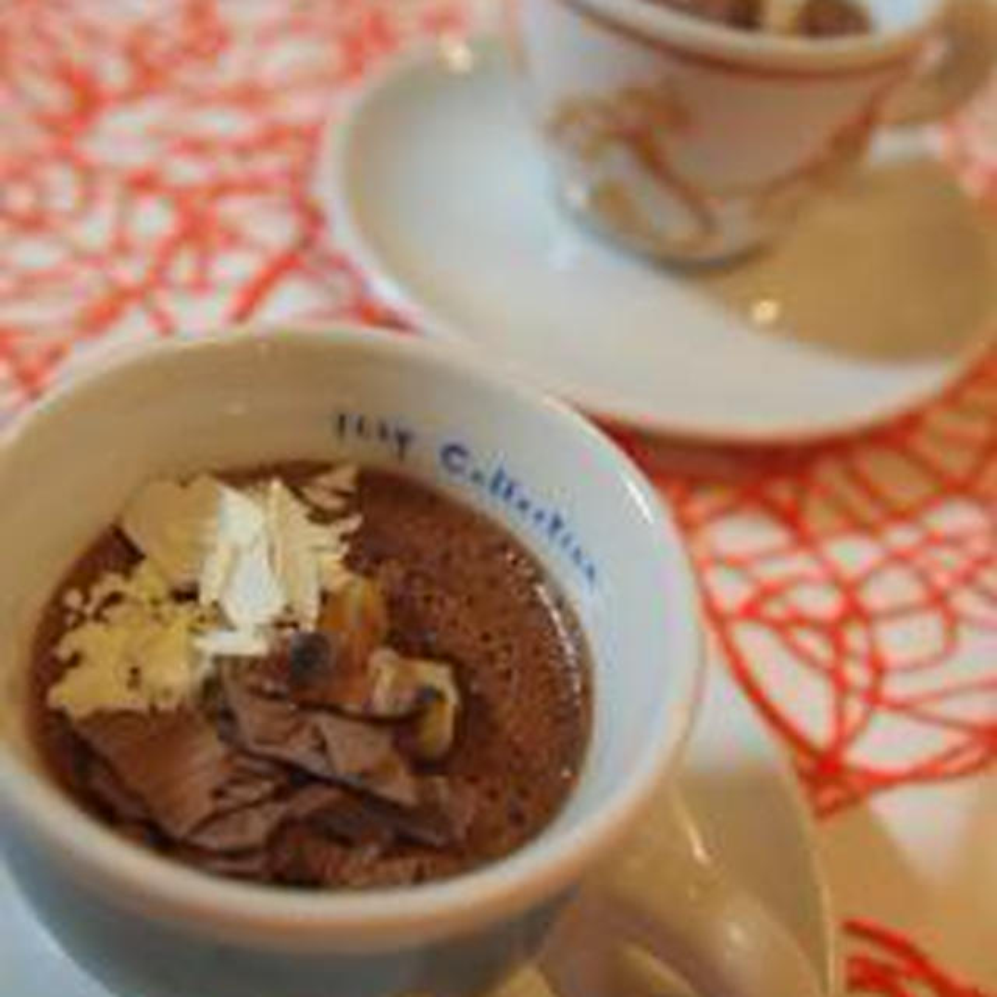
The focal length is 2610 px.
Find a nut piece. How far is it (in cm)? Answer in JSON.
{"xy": [435, 709], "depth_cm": 29.2}
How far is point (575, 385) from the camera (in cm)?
39.6
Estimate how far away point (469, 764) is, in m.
0.297
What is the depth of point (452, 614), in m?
0.312
